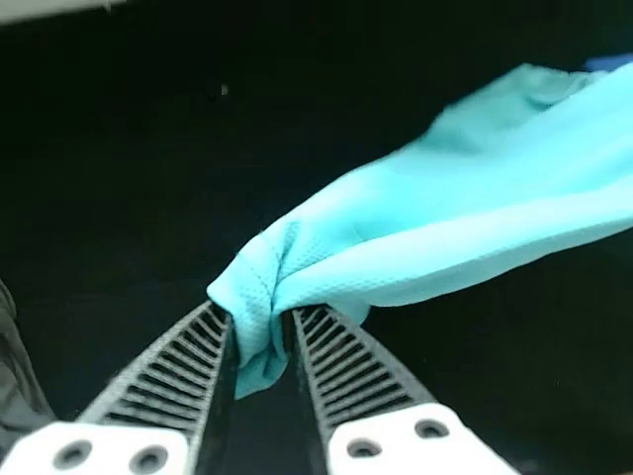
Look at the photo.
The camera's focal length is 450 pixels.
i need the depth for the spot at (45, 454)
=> 69mm
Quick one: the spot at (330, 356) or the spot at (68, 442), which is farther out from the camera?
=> The spot at (330, 356)
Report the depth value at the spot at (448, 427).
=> 77mm
